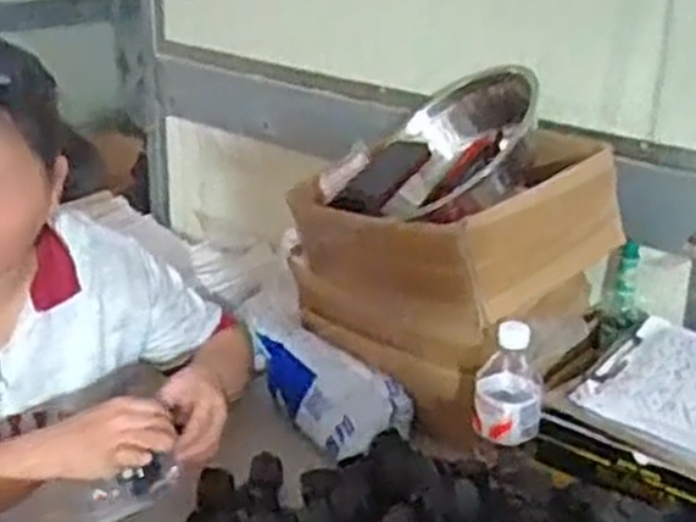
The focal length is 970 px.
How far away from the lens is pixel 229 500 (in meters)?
1.017

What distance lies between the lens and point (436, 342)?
1105 millimetres

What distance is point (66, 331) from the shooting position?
1.179 m

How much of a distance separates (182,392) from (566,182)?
0.487 metres

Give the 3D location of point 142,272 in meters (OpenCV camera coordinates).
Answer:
(-0.263, 0.015, 1.243)

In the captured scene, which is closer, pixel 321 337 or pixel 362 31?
pixel 321 337

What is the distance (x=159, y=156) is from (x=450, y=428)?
954 millimetres

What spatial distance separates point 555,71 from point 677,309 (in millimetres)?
359

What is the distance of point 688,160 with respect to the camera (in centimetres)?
116.1

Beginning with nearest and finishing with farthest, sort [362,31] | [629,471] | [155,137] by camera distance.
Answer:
1. [629,471]
2. [362,31]
3. [155,137]

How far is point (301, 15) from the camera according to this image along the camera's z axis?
1558 millimetres

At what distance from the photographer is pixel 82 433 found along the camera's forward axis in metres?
1.009

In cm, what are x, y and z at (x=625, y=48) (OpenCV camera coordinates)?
(35.3, -27.1, 121.9)

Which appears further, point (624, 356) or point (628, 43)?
point (628, 43)

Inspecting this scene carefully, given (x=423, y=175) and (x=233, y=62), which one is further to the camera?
(x=233, y=62)

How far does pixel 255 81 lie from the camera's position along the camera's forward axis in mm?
1663

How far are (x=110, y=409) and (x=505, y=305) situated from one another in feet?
1.517

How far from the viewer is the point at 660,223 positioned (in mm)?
1221

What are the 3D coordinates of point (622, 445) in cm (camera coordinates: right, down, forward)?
(29.3, 19.7, 102.2)

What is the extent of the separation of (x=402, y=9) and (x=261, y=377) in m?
0.581

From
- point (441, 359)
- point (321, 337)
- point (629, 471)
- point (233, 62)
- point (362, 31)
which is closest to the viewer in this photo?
point (629, 471)

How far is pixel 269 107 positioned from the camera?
5.416 ft

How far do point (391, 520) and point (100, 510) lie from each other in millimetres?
376
